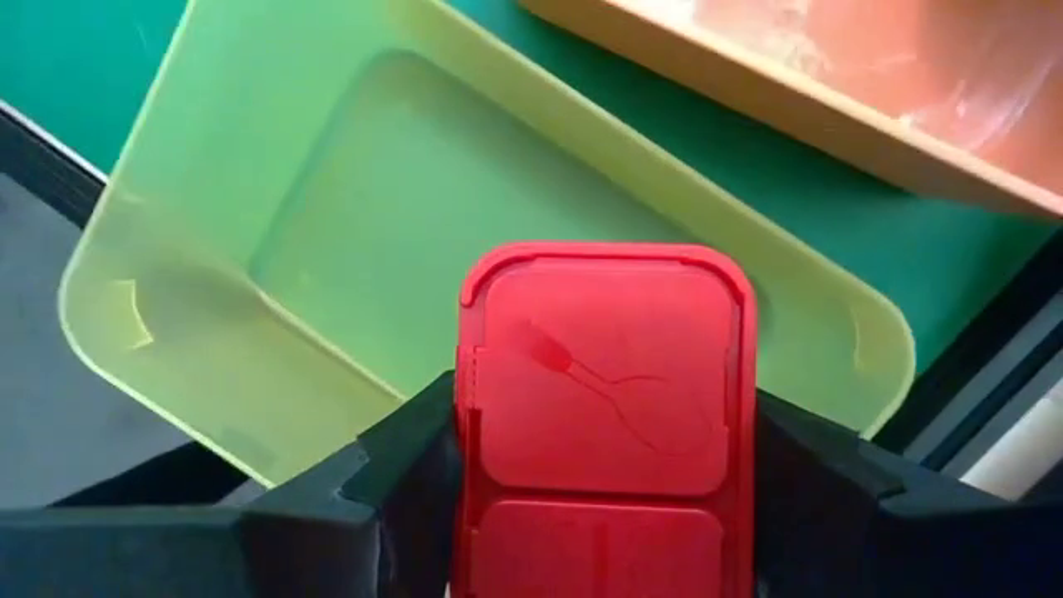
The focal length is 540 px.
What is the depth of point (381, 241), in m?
0.203
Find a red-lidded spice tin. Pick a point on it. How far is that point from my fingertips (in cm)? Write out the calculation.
Where the fingertips would meet: at (590, 392), depth ≈ 10.9 cm
Red-lidded spice tin: at (607, 374), depth ≈ 8.4 cm
Forward = object depth - fingertip depth = 8.4 - 10.9 = -2.5 cm
Right of the fingertips ≈ 0.0 cm
Down from the fingertips ≈ -0.7 cm
Total distance = √(forward² + right² + down²) = √((-2.5)² + 0.0² + (-0.7)²) = 2.6 cm
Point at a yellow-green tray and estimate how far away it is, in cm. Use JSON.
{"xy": [333, 249], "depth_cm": 20.6}
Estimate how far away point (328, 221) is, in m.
0.204
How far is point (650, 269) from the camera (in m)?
0.085
